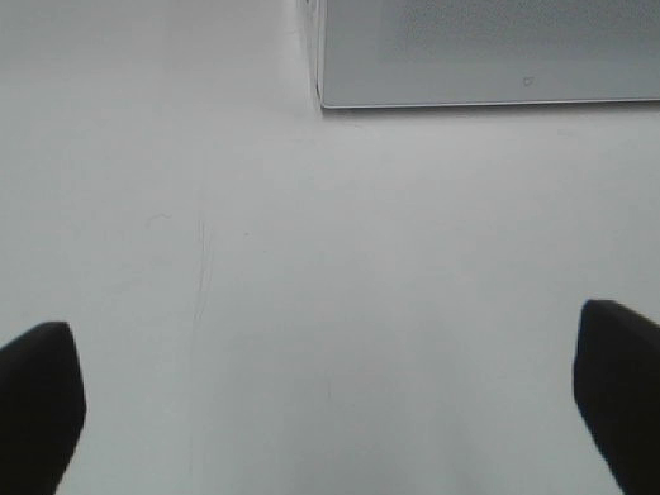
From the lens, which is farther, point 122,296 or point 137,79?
point 137,79

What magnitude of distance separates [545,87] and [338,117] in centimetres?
17.8

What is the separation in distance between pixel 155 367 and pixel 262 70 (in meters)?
0.306

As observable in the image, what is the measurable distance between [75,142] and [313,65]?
0.219 metres

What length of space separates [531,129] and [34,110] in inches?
16.93

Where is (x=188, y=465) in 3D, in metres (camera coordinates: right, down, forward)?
(-0.080, 0.122, 0.365)

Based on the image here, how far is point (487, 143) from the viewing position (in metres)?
0.527

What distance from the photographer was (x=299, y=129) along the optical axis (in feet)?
1.747

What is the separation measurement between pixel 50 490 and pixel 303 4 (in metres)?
0.613

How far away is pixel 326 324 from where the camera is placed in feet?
1.382

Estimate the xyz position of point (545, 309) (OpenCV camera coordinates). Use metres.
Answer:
(0.147, 0.042, 0.432)

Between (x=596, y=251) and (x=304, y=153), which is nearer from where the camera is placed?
(x=596, y=251)

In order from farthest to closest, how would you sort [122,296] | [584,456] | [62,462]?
[122,296] > [584,456] > [62,462]

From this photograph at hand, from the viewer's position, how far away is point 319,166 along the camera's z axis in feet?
1.665

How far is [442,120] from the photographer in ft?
1.777

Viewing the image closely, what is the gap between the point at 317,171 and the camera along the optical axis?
1.653ft

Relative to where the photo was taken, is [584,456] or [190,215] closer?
[584,456]

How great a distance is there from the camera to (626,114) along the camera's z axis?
0.552 metres

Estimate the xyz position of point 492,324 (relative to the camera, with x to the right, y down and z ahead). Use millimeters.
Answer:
(109, 51, 424)

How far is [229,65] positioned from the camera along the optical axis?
58.3cm

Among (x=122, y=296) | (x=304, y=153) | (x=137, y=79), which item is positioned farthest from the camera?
(x=137, y=79)

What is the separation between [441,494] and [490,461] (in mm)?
36

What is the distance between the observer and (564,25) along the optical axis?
0.477 metres
